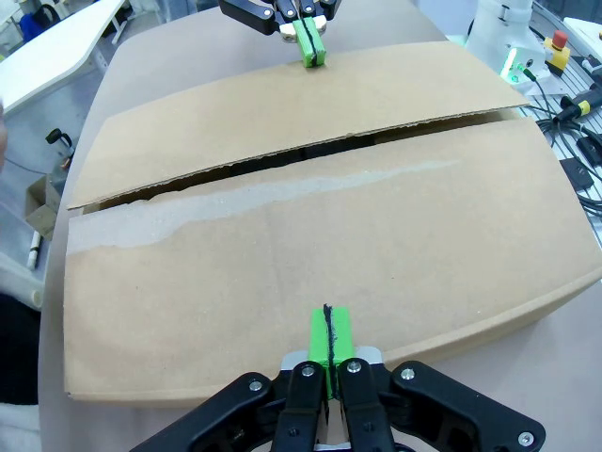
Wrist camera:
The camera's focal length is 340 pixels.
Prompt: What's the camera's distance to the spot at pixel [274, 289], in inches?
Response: 6.6 inches

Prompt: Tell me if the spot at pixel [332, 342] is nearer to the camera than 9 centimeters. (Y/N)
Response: N

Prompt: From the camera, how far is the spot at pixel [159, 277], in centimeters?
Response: 17.9 centimeters

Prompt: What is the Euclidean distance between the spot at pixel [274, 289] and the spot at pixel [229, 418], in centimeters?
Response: 8.7 centimeters

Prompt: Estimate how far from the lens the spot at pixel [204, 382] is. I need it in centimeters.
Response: 15.2 centimeters

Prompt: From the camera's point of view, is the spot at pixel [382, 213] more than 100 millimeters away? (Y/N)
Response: Y

